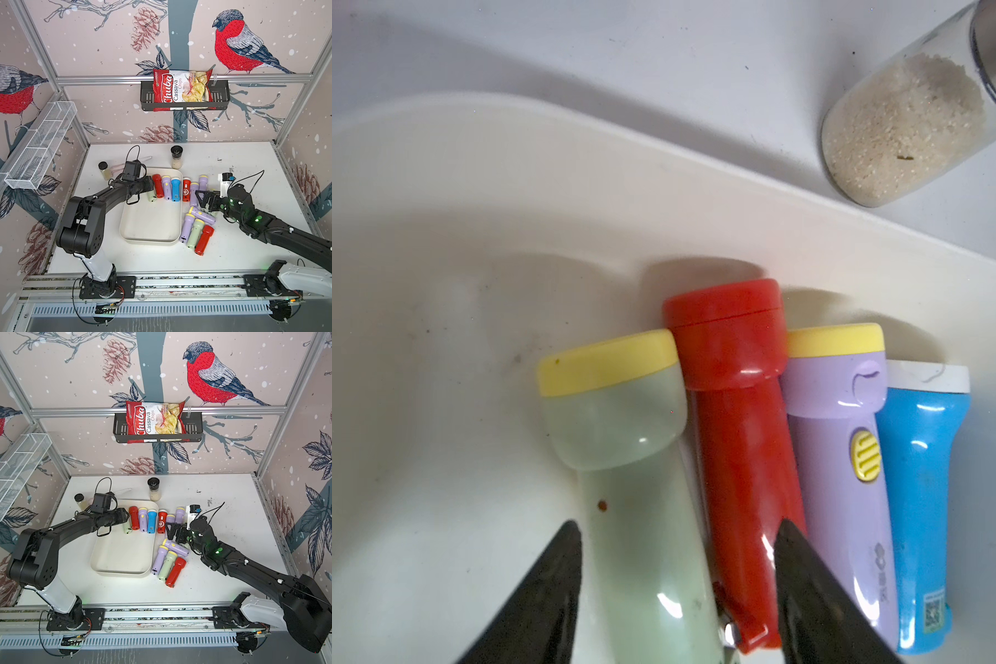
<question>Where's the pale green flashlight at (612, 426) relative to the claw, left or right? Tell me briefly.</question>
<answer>Looks like left.</answer>
